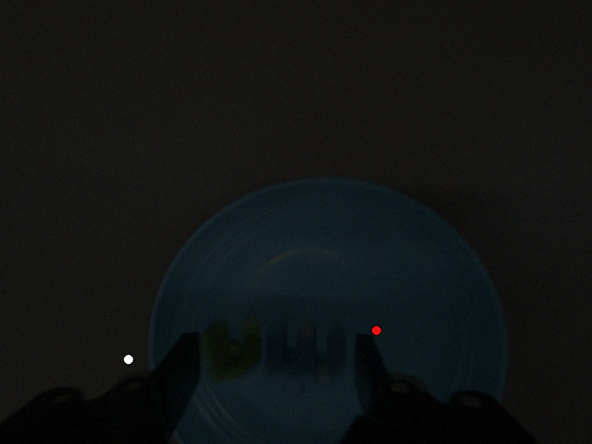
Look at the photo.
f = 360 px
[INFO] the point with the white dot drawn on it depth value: 23.0 cm
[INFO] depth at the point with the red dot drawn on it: 21.7 cm
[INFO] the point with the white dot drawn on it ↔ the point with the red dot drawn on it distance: 16.0 cm
